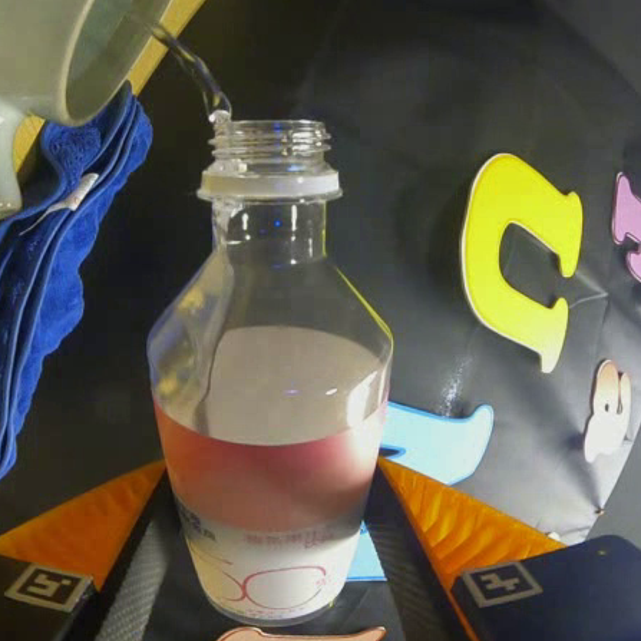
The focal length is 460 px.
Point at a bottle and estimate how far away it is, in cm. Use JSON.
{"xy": [271, 343], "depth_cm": 8.9}
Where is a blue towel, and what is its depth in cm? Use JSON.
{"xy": [22, 297], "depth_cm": 24.3}
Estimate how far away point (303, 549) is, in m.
0.099
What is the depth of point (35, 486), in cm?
41.6
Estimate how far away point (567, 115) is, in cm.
79.0
